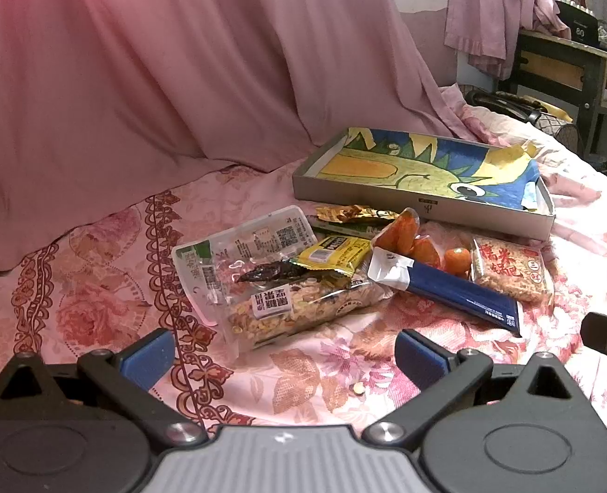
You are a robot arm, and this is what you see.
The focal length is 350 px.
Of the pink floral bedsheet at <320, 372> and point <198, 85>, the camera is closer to the pink floral bedsheet at <320, 372>.
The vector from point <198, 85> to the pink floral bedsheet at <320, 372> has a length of 48.4 cm.
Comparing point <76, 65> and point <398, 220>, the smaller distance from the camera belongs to point <398, 220>.
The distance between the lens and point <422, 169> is 54.2 cm.
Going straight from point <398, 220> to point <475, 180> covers 25.8 cm.
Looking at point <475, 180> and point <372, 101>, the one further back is point <372, 101>.
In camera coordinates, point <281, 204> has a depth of 46.9 cm.
